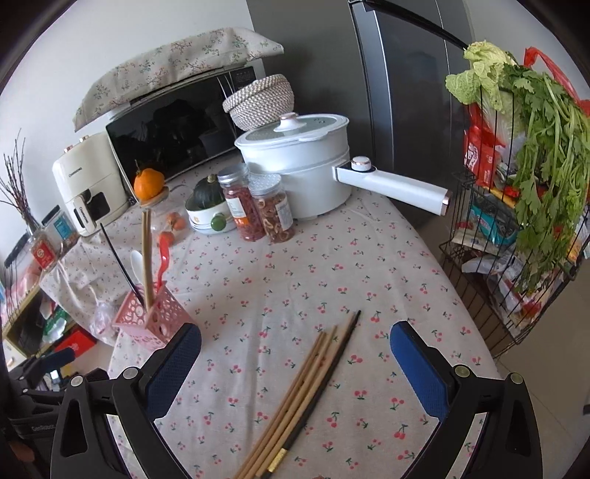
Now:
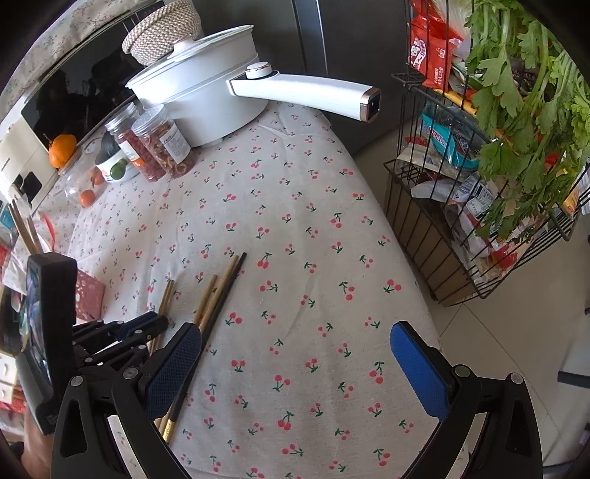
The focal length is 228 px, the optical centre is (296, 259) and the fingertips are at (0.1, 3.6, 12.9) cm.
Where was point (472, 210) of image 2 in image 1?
[508, 276]
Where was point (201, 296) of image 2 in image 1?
[323, 342]
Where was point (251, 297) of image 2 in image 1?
[368, 343]
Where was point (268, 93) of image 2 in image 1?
[369, 185]
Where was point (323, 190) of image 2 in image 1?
[411, 266]
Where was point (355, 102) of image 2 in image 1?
[438, 202]
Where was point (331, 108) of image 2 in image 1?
[416, 203]
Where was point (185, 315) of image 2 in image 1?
[306, 357]
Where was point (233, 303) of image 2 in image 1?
[354, 347]
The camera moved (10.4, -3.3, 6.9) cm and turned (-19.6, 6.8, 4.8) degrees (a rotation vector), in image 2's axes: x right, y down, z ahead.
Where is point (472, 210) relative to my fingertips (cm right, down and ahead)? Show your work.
Match in image 1: (508, 276)
Lens distortion: too large to triangulate
Depth by eye ≈ 22.4 cm
Right of the camera ≈ 22.6 cm
Down from the camera ≈ -6.3 cm
From the fingertips = (right, down, depth) − fingertips = (22.6, -6.3, 22.4) − (0.1, 3.6, 12.9) = (22.5, -9.9, 9.5) cm
If I closed now, would that point be between the fingertips? no
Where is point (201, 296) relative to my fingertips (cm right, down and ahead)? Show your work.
Match in image 1: (323, 342)
Lens distortion: too large to triangulate
Depth by eye ≈ 22.3 cm
Right of the camera ≈ -10.1 cm
Down from the camera ≈ 3.9 cm
From the fingertips = (right, down, depth) − fingertips = (-10.1, 3.9, 22.3) − (0.1, 3.6, 12.9) = (-10.2, 0.3, 9.4) cm
If I closed now, would that point be between the fingertips? no
